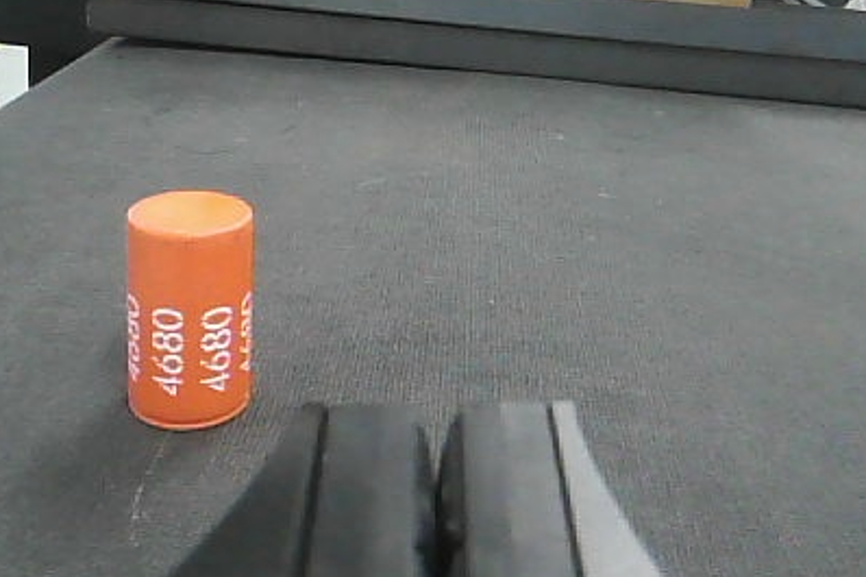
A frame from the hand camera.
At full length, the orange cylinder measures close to 9cm.
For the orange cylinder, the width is 4cm.
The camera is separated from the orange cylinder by 38cm.
